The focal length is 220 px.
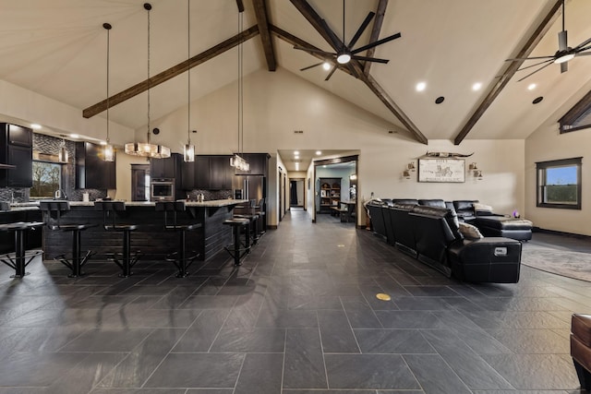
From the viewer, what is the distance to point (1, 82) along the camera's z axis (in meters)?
3.95

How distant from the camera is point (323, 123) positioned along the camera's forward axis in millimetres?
7246

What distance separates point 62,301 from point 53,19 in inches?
166

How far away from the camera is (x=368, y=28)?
14.1 ft

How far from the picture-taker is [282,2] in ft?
15.0

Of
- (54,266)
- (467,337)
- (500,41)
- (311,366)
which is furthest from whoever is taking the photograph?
(500,41)

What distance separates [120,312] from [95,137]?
580 cm

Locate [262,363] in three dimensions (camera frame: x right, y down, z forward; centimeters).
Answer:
(-22, 114, 154)

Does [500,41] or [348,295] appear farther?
[500,41]

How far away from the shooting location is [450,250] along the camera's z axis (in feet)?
9.73

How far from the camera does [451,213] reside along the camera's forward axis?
2994 mm

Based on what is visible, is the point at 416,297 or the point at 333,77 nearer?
the point at 416,297

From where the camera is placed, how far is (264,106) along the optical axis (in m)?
7.20

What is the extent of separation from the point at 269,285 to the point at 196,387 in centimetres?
148

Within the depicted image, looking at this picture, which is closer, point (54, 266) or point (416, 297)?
point (416, 297)

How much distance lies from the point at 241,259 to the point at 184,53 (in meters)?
5.02

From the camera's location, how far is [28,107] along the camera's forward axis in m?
4.34

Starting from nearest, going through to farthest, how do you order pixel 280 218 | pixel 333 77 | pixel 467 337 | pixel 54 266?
1. pixel 467 337
2. pixel 54 266
3. pixel 333 77
4. pixel 280 218

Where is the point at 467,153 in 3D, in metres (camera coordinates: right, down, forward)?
(5.68, -1.43, 7.40)

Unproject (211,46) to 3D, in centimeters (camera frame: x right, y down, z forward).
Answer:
(-206, -370, 552)

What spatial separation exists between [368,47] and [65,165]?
777cm

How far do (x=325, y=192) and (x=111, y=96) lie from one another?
9671 mm

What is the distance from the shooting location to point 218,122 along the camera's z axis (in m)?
7.18
